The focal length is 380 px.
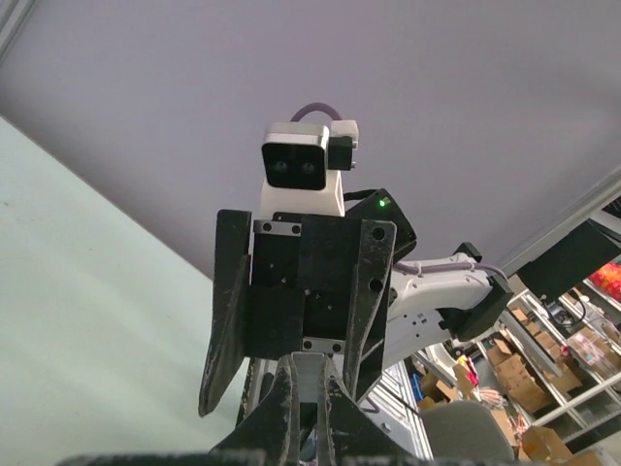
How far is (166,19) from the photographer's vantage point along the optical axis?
2.142 feet

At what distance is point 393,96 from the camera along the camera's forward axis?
0.70 meters

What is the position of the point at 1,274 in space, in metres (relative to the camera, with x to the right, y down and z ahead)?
(-0.331, 0.041, 0.398)

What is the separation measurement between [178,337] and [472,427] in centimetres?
115.9

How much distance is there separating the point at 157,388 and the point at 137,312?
0.10 metres

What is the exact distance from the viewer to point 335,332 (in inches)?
9.33

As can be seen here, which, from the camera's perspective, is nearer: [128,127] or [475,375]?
[128,127]

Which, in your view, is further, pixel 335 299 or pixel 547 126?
pixel 547 126

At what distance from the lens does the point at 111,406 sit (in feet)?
1.32

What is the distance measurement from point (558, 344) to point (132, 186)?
377.1 cm

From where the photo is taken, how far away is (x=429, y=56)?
2.201 ft

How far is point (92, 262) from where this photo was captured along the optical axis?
1.603 feet

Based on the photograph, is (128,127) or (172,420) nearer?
(172,420)

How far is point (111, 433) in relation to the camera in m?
0.39

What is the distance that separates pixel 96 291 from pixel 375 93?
1.838 feet

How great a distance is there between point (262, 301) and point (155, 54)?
2.064 ft

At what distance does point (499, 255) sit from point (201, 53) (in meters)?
0.75

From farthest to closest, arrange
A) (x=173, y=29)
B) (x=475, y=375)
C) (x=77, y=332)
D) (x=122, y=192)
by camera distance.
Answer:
(x=475, y=375)
(x=122, y=192)
(x=173, y=29)
(x=77, y=332)

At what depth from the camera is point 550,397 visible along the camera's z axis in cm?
317.1

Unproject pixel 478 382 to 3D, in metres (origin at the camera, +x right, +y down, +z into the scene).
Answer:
(1.485, 1.322, 3.386)

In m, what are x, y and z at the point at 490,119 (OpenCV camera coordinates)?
(0.336, -0.221, 0.716)

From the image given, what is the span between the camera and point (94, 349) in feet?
1.40

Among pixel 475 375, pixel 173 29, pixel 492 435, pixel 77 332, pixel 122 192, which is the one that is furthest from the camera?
pixel 475 375
